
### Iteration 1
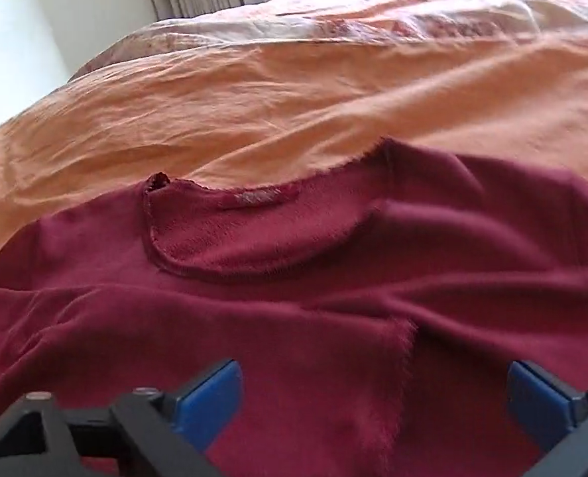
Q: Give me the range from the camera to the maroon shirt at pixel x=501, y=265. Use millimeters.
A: 222 mm or so.
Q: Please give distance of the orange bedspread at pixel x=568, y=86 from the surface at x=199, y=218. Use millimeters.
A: approx 299 mm
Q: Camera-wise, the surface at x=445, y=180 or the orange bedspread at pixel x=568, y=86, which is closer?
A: It looks like the surface at x=445, y=180 is nearer.

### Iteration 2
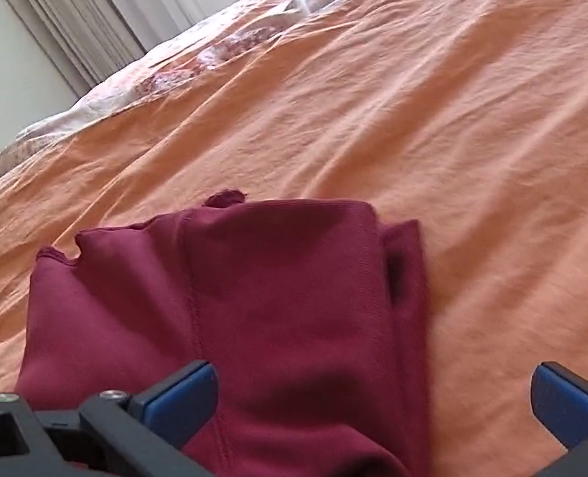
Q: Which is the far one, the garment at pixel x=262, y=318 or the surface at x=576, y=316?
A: The garment at pixel x=262, y=318 sits farther back.
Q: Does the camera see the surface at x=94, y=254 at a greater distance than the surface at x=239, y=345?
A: Yes.
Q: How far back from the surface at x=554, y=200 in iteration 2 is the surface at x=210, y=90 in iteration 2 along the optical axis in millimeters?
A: My estimate is 284 mm.
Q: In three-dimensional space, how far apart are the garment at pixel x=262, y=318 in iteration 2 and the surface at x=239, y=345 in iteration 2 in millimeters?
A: Straight line: 16 mm.
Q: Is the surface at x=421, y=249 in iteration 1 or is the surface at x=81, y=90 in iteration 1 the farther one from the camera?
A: The surface at x=81, y=90 in iteration 1, I'd say.
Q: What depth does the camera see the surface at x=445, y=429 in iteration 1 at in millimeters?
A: Somewhere near 173 mm.
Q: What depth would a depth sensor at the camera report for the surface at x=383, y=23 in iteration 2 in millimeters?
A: I'd say 398 mm.
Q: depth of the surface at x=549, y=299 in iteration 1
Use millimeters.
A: 193 mm, roughly.
